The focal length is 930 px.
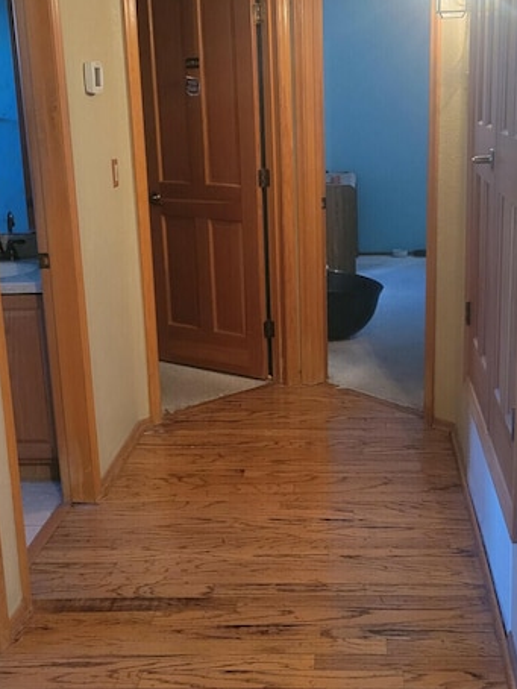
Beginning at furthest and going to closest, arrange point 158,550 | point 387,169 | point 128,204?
point 387,169
point 128,204
point 158,550

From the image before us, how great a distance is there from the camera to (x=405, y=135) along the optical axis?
7.57 m

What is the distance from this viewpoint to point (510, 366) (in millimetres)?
2386

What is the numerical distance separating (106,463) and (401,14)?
5.05m

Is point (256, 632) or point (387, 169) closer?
point (256, 632)

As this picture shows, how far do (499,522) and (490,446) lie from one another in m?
0.22

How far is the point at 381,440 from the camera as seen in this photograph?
3.92 metres

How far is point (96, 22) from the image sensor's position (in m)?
3.56

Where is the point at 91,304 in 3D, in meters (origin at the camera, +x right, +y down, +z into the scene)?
(-0.61, -0.15, 3.46)

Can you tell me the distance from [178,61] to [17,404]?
2.06m

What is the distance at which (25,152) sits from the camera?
135 inches

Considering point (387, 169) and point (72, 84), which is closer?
point (72, 84)

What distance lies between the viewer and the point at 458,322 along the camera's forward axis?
3807mm

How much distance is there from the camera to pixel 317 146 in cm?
440

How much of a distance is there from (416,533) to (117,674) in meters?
1.14

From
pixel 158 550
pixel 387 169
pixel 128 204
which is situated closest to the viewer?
pixel 158 550

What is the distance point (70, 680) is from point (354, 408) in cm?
217

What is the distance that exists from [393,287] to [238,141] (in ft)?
8.42

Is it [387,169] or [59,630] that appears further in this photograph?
[387,169]

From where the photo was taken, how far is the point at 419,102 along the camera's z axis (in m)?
7.41

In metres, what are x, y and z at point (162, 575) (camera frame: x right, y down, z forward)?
(-0.30, 0.72, 2.95)

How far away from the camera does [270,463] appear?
3.76 metres

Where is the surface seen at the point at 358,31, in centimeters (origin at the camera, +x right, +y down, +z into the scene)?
(81, -253, 749)
